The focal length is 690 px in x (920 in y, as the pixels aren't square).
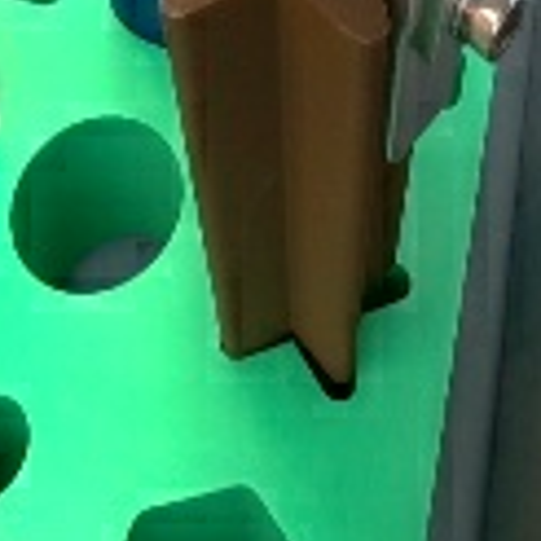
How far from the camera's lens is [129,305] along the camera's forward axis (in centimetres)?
19.9

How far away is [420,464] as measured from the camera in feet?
0.586

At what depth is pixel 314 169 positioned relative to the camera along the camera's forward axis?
0.461ft

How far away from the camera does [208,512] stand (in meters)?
0.183

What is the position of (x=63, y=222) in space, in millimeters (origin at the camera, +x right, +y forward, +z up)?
(-73, 247, 13)

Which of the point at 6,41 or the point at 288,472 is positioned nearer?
the point at 288,472

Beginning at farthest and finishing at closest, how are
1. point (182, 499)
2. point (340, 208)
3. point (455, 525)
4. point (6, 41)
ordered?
point (6, 41), point (455, 525), point (182, 499), point (340, 208)

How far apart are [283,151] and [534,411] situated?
123 mm

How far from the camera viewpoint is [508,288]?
0.257m

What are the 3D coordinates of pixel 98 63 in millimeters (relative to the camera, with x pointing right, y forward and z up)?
(-61, 241, 55)

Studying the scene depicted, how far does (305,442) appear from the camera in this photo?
181mm

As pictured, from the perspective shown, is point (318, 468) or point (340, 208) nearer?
point (340, 208)

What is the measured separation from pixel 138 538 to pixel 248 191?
74 millimetres

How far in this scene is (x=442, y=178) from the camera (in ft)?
0.720

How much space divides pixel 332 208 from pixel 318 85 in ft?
0.083

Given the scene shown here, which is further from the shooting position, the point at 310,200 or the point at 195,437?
the point at 195,437

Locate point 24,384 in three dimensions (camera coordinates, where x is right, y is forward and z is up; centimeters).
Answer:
(-6.5, 18.9, -2.2)

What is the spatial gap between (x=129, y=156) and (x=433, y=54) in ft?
0.469

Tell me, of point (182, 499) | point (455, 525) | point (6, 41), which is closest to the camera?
point (182, 499)

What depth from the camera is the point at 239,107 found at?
13.4cm

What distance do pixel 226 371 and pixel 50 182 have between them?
0.088 meters

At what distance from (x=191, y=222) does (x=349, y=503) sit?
79mm

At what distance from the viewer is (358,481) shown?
177mm
